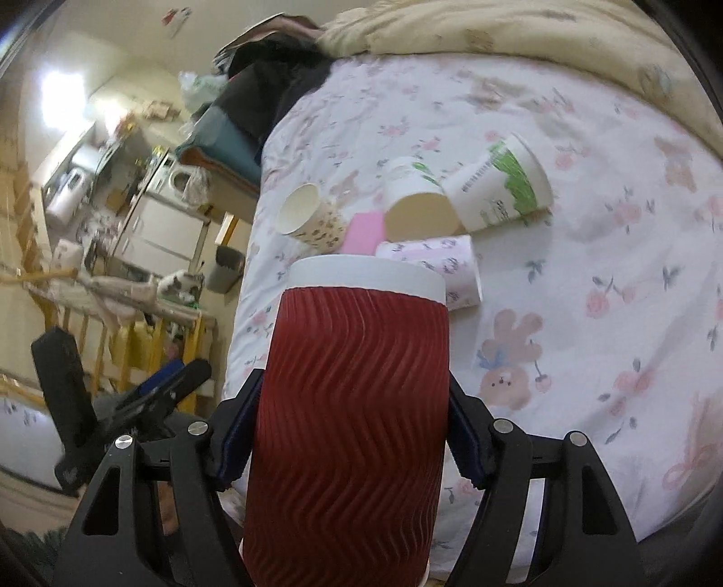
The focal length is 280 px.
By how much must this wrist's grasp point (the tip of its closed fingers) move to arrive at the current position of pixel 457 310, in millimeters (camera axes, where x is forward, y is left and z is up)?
(95, -89, 28)

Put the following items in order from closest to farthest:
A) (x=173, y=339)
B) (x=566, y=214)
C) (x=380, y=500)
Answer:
(x=380, y=500) → (x=566, y=214) → (x=173, y=339)

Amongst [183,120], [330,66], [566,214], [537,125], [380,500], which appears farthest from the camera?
[183,120]

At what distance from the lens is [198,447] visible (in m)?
0.065

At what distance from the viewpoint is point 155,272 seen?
201.8 cm

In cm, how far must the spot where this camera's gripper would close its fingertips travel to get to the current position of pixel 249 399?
5.3

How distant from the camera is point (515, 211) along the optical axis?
0.186 meters

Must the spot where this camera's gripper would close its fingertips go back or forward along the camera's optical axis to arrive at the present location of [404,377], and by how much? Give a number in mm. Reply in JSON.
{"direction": "back", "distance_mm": 56}

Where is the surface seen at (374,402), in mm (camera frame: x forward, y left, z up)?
(70, -6, -27)

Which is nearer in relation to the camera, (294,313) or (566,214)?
(294,313)

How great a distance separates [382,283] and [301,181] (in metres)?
0.434

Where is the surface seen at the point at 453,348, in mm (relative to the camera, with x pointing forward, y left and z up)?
(214, -84, -40)

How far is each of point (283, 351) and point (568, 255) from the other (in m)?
0.221

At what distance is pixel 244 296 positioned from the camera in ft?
1.340

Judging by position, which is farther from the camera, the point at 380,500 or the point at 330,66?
the point at 330,66

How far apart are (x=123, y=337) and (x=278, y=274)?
1.689 meters

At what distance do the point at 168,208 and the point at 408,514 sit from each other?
2.941 meters

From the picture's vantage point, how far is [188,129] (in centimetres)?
77.5

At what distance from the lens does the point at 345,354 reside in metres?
0.073

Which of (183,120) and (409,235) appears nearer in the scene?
(409,235)

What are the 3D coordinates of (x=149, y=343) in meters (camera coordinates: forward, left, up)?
(1.431, 1.285, -0.282)

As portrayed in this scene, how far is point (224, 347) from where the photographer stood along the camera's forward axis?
1.453 m

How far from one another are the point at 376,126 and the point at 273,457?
1.519 ft

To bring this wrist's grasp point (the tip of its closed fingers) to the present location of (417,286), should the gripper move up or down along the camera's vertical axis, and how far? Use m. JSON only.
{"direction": "up", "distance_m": 0.040}

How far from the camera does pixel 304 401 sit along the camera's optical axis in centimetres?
7.3

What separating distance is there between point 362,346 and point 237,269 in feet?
5.314

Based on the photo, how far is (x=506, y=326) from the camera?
0.191 meters
